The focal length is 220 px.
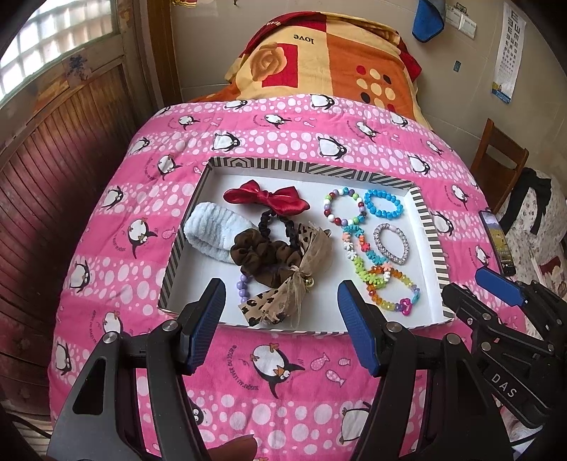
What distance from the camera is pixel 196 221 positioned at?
22.4 cm

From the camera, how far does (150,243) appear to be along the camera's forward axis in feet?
0.83

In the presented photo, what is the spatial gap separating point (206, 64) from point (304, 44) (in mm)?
355

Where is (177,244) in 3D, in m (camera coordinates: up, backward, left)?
(-0.013, -0.225, 0.115)

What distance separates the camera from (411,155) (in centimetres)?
38.0

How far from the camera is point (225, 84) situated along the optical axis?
627mm

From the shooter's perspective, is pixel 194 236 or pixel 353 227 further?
pixel 353 227

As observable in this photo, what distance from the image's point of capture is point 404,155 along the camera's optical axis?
379 mm

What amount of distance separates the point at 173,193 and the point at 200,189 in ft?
0.20

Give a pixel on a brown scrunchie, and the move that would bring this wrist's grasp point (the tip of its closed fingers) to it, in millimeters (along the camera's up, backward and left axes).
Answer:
[259, 255], offset (12, -84, 21)

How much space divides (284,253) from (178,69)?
78.0 centimetres

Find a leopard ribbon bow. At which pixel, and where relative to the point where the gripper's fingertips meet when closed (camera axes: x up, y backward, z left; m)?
(284, 301), offset (-0.029, -0.065, -0.004)

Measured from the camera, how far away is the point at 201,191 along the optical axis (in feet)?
0.92

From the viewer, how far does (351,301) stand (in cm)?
9.8

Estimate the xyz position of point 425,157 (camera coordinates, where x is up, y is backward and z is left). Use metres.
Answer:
(0.164, -0.383, -0.318)

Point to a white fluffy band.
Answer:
(216, 231)

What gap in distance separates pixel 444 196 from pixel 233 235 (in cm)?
39.9

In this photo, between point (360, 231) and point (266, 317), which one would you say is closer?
point (266, 317)

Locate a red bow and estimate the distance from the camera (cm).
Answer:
(266, 199), 27.7 cm

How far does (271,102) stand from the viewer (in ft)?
1.38

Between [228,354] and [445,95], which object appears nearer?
[228,354]
